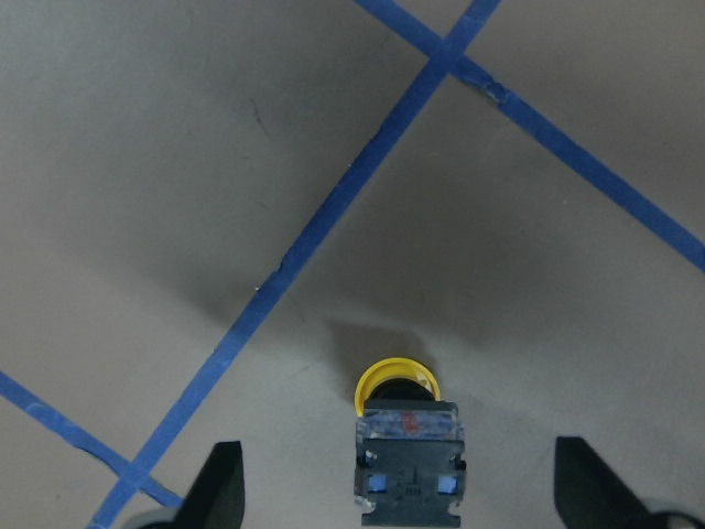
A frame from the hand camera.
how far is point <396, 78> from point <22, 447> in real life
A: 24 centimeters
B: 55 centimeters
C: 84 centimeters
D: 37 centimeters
A
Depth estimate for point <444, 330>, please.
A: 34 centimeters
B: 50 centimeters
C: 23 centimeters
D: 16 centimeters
C
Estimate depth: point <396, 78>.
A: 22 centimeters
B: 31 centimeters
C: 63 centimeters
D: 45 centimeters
A
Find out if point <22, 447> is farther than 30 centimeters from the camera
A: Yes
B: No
B
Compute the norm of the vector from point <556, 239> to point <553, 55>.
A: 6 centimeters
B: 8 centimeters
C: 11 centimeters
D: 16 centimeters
B
